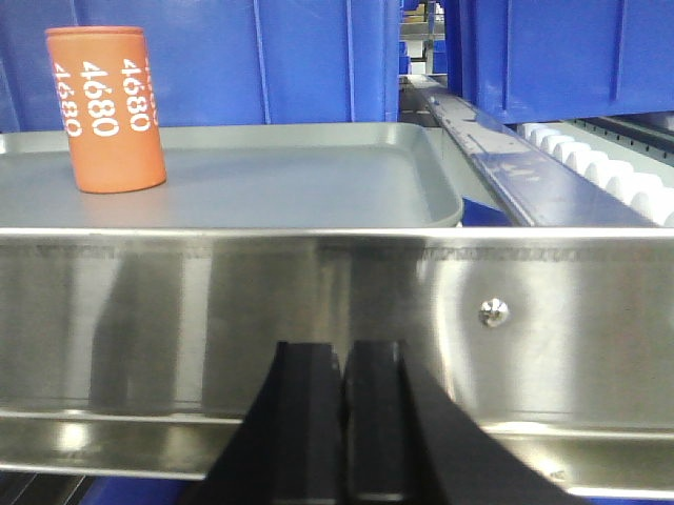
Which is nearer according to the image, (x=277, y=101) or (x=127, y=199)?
(x=127, y=199)

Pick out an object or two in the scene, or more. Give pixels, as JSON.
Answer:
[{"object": "grey tray", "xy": [349, 179]}]

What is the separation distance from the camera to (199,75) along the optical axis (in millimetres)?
401

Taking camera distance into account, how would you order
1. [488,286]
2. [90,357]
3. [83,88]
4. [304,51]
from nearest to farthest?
1. [488,286]
2. [90,357]
3. [83,88]
4. [304,51]

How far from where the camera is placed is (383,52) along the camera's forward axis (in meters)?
0.391

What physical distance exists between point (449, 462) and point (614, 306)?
0.382ft

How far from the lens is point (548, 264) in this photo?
0.159m

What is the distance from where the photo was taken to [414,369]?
101mm

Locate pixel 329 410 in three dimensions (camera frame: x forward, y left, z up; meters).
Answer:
(0.087, 0.001, -0.029)

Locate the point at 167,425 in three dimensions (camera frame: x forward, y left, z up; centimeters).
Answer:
(17.8, 5.7, -6.5)

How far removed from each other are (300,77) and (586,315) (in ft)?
0.971

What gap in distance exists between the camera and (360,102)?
15.75 inches

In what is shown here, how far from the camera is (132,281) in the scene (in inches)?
6.72

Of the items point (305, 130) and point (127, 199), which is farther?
point (305, 130)

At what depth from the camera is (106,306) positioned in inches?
6.85

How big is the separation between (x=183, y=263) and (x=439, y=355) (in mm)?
93

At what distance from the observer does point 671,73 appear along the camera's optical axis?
51.1 cm

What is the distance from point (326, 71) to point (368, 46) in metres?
0.035
